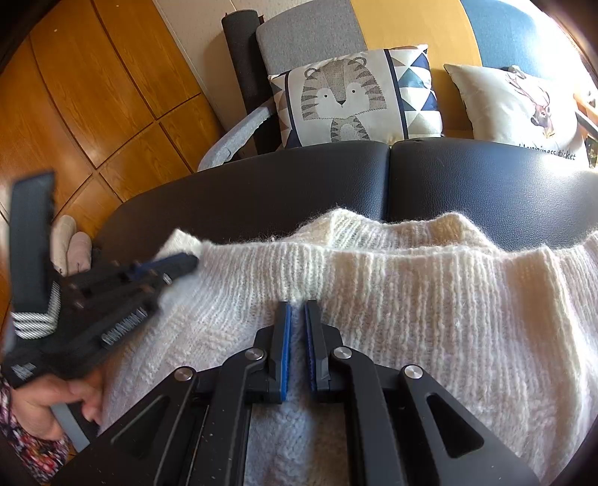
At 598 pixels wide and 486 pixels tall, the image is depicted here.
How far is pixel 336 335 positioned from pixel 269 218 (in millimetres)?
158

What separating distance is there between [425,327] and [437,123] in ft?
2.10

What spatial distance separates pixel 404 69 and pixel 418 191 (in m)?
0.52

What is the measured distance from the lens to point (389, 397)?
61 mm

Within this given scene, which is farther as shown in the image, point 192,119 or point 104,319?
point 192,119

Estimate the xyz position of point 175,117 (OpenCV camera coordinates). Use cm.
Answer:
(-59.9, -66.1, 90.5)

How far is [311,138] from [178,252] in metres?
0.59

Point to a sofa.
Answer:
[411,26]

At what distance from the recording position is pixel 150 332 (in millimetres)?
127

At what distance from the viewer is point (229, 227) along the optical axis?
245mm

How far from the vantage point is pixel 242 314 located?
12.3 centimetres

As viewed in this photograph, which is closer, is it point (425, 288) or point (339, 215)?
point (425, 288)

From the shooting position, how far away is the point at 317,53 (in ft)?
1.80

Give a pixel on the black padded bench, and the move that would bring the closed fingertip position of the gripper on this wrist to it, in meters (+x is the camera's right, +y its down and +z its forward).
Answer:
(299,186), offset (0.003, -0.104, 0.114)

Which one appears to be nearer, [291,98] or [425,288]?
[425,288]

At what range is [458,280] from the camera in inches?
3.27

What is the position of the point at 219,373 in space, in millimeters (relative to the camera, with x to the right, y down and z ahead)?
(-25, 41, 65)

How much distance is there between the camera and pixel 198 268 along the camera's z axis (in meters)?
0.16

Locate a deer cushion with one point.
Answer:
[523, 104]

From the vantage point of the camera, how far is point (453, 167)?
7.03 inches

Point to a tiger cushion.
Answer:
[355,97]
